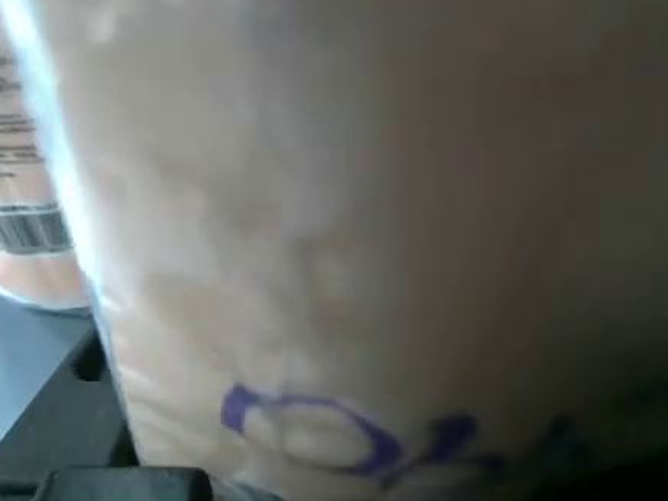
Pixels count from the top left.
**Question:** The spot at (9, 187) is less than 200 millimeters from camera, true? Answer yes or no.
**Answer:** Yes

**Question:** How far away does the spot at (29, 342) sit from the point where this was shot?
**Answer:** Approximately 181 millimeters

**Question:** So how far away from us is the spot at (42, 235) in this picture?
**Answer:** Approximately 169 millimeters

**Question:** Is it the case that the spot at (23, 313) is closer to the camera than the spot at (14, 147)? Answer yes or no.
**Answer:** No

**Question:** Where along the depth axis is the spot at (0, 408), counting from the camera?
**Answer:** Approximately 164 millimeters

**Question:** Guess how far the spot at (22, 207) is from the lens.
**Answer:** Approximately 159 millimeters

